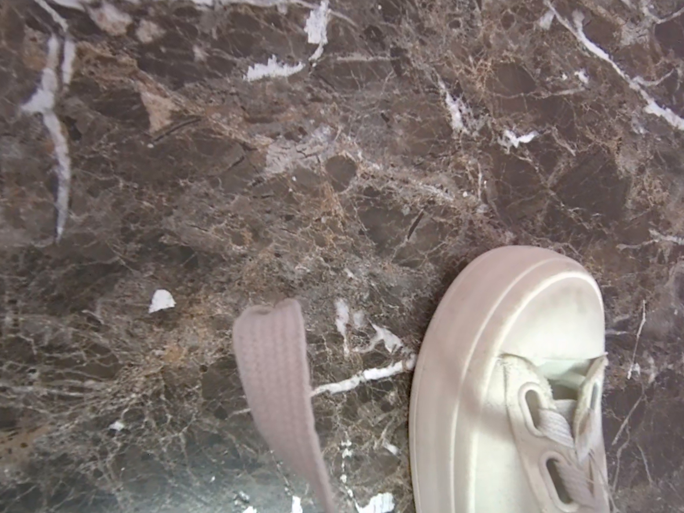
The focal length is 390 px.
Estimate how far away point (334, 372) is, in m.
0.199
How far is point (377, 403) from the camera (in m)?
0.209
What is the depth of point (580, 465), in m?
0.179
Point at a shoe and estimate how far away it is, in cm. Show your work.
Position in the image: (507, 454)
Endpoints: (409, 424), (600, 412)
Size in pixels = √((600 − 409)² + (424 − 412)²) = 191 px
True size ≈ 9.4 cm
Distance from the camera = focal length × true size ÷ size in pixels = 390 × 9.4 ÷ 191 = 19.2 cm
